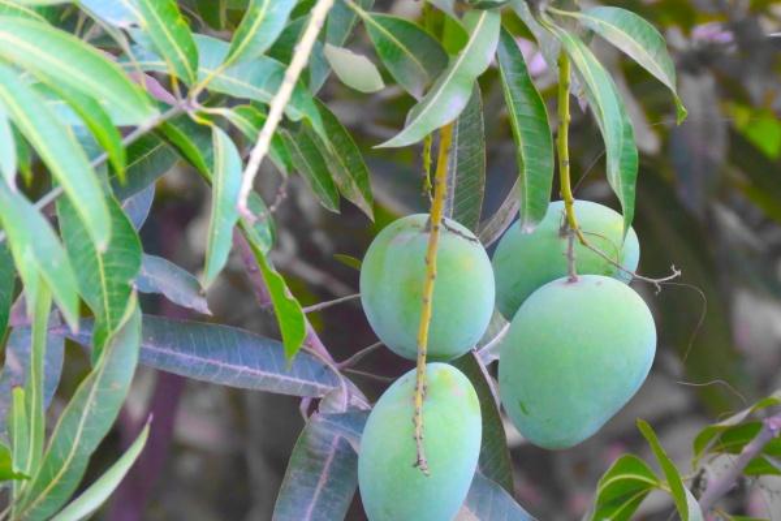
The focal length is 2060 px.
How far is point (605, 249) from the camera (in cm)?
118.8
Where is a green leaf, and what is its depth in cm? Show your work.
Position in the image: (608, 123)
Opposite edges: (553, 26), (631, 219)
Size in the image = sqrt((631 - 553)^2 + (219 - 26)^2) = 208 px
Real size: about 11.1 cm
Depth = focal length * real size / size in the image = 2060 * 11.1 / 208 = 109.9 cm
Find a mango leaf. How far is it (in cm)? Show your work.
Position in the image: (225, 357)
Opposite edges: (61, 331), (337, 380)
Size in the image = sqrt((337 - 61)^2 + (380 - 331)^2) = 280 px
Real size: about 16.9 cm
Depth = focal length * real size / size in the image = 2060 * 16.9 / 280 = 124.3 cm
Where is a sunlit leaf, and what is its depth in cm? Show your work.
Position in the image: (526, 133)
Opposite edges: (503, 29), (542, 219)
Size in the image = sqrt((542 - 503)^2 + (219 - 29)^2) = 194 px
Real size: about 10.6 cm
Depth = focal length * real size / size in the image = 2060 * 10.6 / 194 = 112.6 cm
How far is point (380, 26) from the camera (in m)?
1.07
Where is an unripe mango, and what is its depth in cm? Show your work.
Position in the image: (574, 358)
Opposite edges: (523, 435), (625, 284)
Size in the image = sqrt((625 - 523)^2 + (435 - 284)^2) = 182 px
Real size: about 9.8 cm
Depth = focal length * real size / size in the image = 2060 * 9.8 / 182 = 110.9 cm
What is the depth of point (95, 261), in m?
0.99
